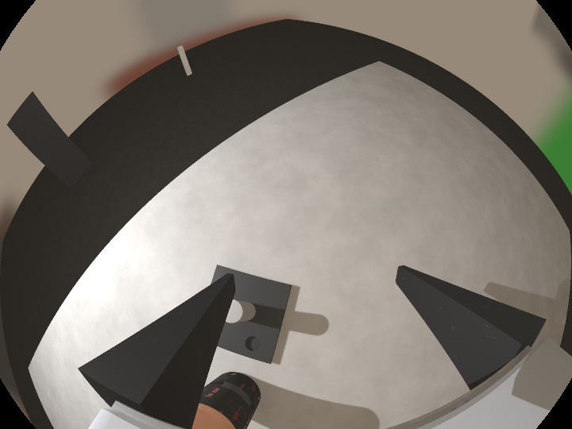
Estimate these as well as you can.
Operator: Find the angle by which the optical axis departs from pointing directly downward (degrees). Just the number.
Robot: 27
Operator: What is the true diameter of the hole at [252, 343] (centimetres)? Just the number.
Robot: 2.1
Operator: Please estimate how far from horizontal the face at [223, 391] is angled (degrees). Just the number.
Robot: 90
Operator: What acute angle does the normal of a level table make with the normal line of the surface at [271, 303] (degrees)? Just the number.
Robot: 0
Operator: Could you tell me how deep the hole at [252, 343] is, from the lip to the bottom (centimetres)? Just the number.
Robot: 0.6
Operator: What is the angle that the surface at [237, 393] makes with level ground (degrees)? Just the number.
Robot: 90
